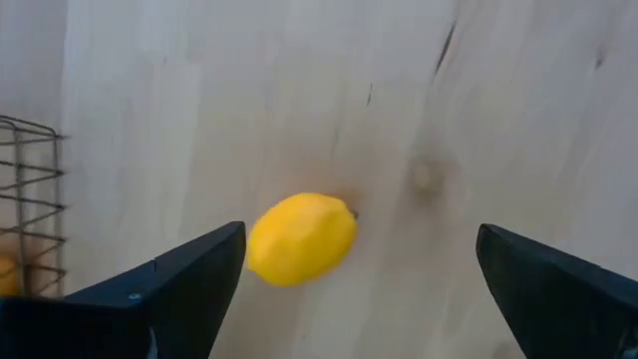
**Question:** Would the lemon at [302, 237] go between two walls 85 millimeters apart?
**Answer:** yes

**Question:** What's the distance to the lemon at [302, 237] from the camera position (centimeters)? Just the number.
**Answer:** 17.7

